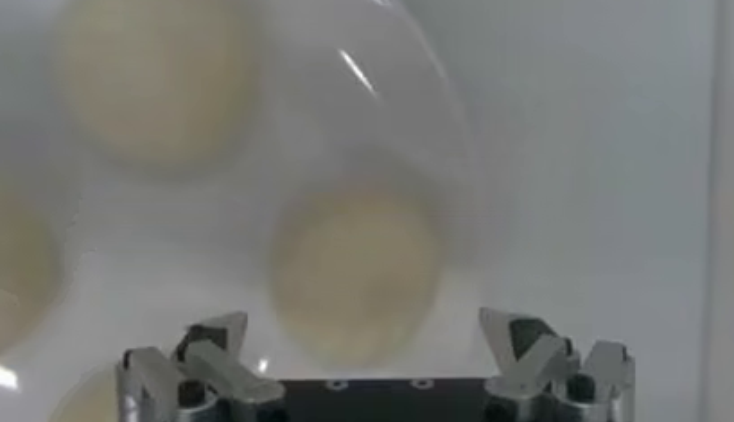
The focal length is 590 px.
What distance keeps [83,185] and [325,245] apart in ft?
0.36

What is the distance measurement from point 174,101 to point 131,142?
0.085 feet

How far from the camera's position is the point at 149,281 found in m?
0.26

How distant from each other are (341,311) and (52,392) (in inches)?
5.14

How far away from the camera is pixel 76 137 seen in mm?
241

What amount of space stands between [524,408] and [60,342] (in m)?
0.19

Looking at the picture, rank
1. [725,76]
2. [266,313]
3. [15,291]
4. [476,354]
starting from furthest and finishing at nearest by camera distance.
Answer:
[725,76]
[476,354]
[266,313]
[15,291]

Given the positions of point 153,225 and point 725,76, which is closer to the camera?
point 153,225

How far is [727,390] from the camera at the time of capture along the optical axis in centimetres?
39.2

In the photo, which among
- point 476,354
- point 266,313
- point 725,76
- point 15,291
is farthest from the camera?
point 725,76

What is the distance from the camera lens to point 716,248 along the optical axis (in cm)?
38.6

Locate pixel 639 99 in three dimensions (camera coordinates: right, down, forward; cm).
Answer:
(16.4, -6.7, 36.2)

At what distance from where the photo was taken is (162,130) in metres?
0.25

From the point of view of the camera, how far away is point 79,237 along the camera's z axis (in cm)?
24.4

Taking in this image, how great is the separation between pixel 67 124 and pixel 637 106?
314mm

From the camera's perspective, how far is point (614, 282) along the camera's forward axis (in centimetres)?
36.2

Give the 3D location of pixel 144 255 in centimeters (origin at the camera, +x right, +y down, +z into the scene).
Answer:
(-9.7, 1.9, 25.4)

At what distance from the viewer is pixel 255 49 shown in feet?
0.87

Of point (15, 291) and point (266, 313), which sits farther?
point (266, 313)

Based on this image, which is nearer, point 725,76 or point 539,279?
point 539,279

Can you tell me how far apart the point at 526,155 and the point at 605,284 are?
95mm

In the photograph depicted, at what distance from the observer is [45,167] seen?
9.34 inches

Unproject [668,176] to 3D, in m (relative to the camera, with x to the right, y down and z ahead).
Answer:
(0.186, -0.021, 0.373)
